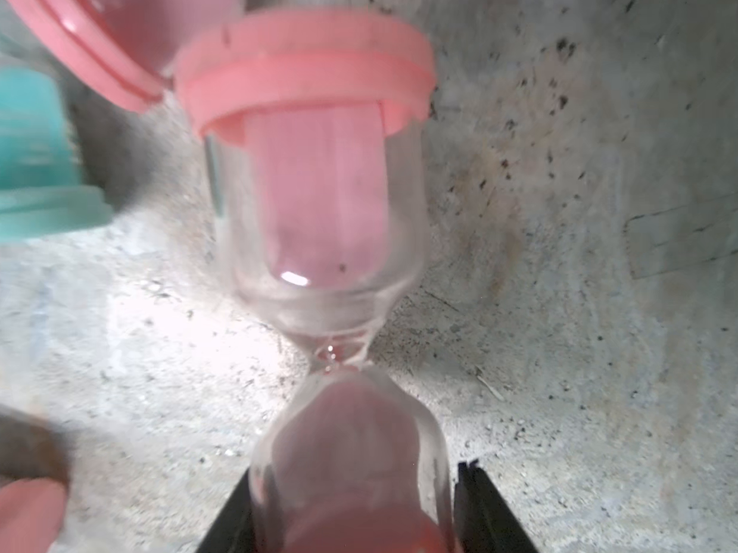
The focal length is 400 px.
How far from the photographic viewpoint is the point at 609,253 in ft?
0.419

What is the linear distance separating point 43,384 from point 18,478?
0.113ft

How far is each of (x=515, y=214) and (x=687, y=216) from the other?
5.4 centimetres

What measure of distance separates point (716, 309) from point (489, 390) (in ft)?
0.253

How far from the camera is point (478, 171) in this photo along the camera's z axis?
0.120 meters

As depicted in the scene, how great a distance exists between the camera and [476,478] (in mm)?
88

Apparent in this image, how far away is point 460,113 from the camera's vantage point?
116 millimetres

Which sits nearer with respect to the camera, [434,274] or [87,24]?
[87,24]

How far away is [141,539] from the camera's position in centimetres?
14.3

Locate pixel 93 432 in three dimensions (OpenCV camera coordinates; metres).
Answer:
(-0.092, 0.048, 0.133)

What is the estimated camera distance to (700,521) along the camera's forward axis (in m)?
0.151

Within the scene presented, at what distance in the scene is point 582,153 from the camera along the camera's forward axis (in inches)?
4.74

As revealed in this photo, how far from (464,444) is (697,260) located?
9.3 centimetres

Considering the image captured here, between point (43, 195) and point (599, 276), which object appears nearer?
point (43, 195)

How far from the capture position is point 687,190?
0.124m

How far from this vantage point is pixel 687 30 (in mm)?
114

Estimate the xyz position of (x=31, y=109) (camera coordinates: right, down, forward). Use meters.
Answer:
(-0.081, -0.038, 0.094)

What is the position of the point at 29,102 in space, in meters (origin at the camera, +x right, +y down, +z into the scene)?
(-0.082, -0.039, 0.094)

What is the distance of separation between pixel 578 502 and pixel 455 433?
52 mm

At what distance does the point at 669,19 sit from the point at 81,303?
191 mm

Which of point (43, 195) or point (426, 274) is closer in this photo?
point (43, 195)
